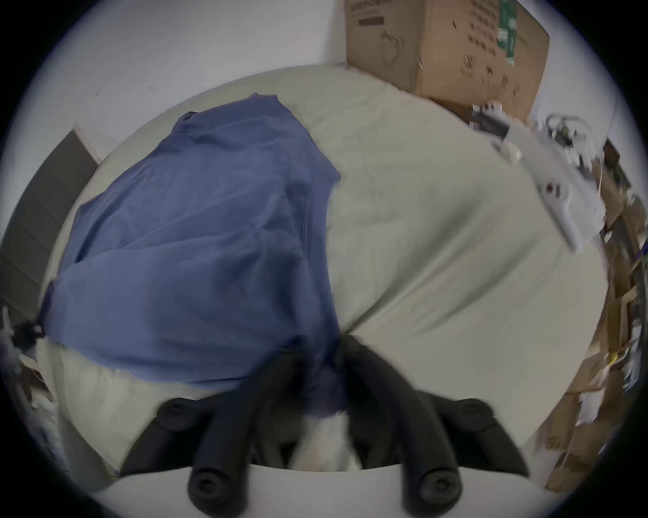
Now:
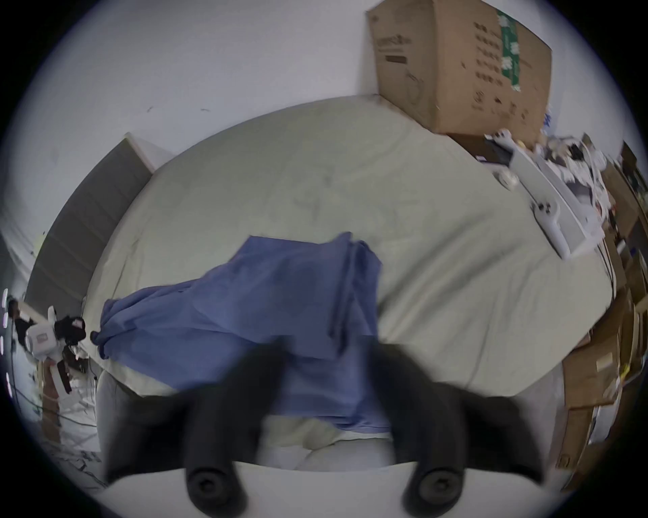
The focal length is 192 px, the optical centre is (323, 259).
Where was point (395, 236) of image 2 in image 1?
[372, 219]
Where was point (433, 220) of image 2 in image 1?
[432, 193]
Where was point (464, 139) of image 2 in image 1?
[450, 105]
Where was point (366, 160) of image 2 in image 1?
[325, 115]
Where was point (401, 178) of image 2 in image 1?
[376, 135]
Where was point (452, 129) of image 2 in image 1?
[435, 93]
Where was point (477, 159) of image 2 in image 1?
[470, 125]
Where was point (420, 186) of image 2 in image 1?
[405, 147]
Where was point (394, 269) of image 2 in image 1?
[372, 283]
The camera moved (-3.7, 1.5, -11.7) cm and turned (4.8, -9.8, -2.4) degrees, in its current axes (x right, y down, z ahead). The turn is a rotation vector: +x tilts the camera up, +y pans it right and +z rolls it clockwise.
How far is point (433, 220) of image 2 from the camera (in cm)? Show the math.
Match in image 1: (432, 193)
Lens distortion: too large to triangulate
Estimated depth ≈ 25.7 cm
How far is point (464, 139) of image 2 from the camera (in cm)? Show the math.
Match in image 1: (450, 105)
Lens distortion: too large to triangulate
Estimated depth ≈ 38.3 cm
